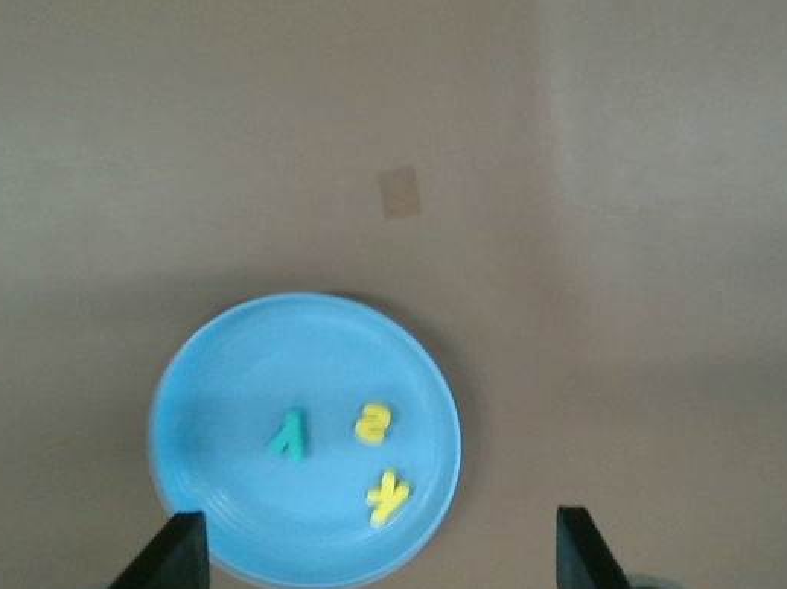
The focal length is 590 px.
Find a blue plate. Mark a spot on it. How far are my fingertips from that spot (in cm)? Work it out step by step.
Where the fingertips would meet: pixel (384, 520), depth ≈ 16.4 cm
Blue plate: pixel (289, 527), depth ≈ 40.1 cm
Forward = object depth - fingertip depth = 40.1 - 16.4 = 23.7 cm
Right of the fingertips ≈ -8.0 cm
Down from the fingertips ≈ 9.5 cm
Straight-line distance = √(forward² + right² + down²) = √(23.7² + (-8.0)² + 9.5²) = 26.8 cm
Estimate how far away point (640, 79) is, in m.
0.358
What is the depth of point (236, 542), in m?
0.396
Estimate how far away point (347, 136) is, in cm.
36.8
